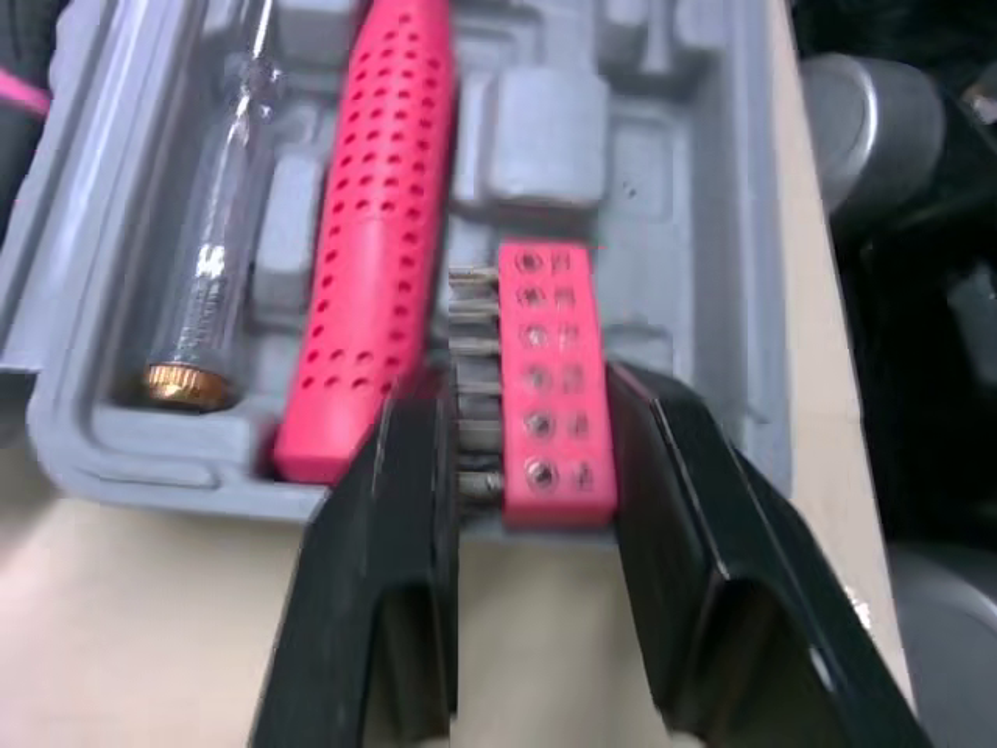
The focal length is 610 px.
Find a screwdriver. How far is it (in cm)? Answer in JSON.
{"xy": [385, 190], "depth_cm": 10.8}
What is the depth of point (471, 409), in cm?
10.0
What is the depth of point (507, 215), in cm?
11.5
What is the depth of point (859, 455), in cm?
11.8
